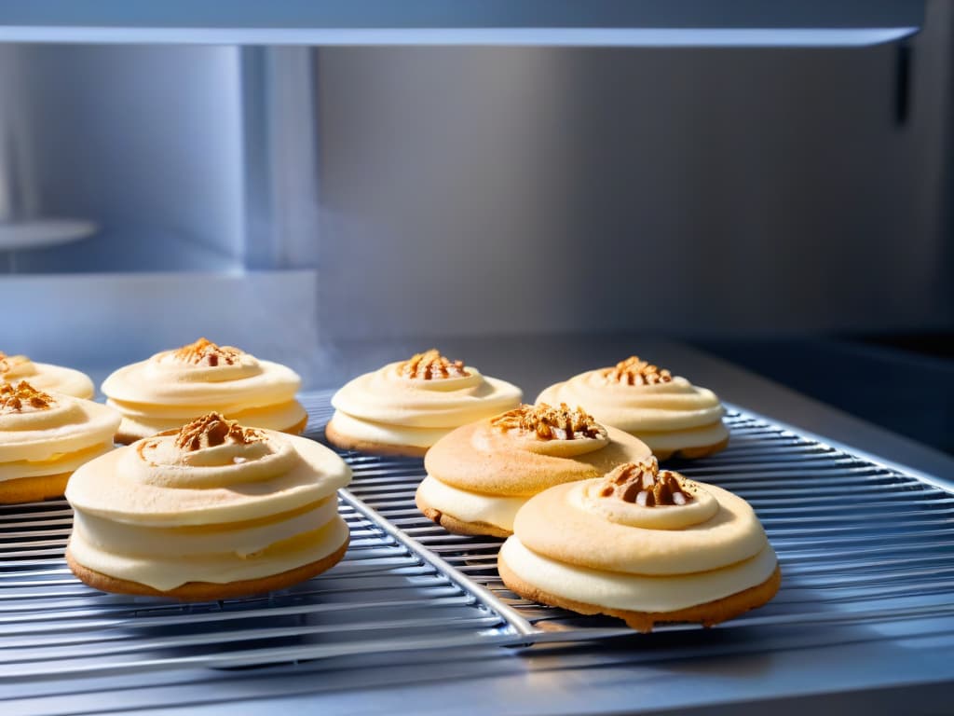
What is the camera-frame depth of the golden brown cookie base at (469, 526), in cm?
71.0
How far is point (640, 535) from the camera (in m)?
0.652
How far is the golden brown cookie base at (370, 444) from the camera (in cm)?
78.7
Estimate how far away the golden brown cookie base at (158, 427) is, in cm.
79.2
